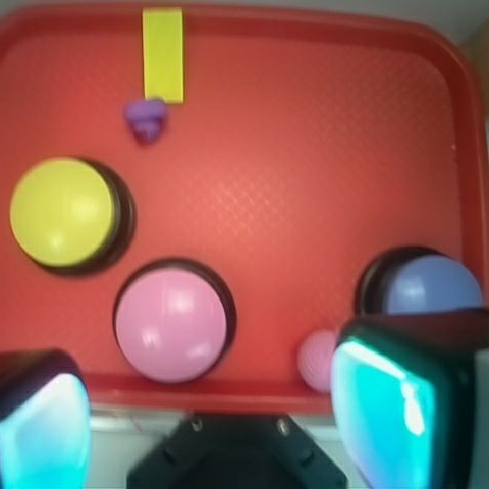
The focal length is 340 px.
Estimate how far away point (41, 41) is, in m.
0.253
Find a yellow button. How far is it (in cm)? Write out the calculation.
Pixel: (63, 212)
Opposite edges: (25, 251), (100, 175)
Apparent span = √((100 − 25)² + (251 − 175)²) = 107 px
Physical span ≈ 6.8 cm
Distance = focal length × physical span ÷ apparent span = 340 × 6.8 ÷ 107 = 21.6 cm
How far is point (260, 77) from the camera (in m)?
0.254
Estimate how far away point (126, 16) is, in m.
0.246
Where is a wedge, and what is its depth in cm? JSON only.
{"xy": [163, 53], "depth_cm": 23.9}
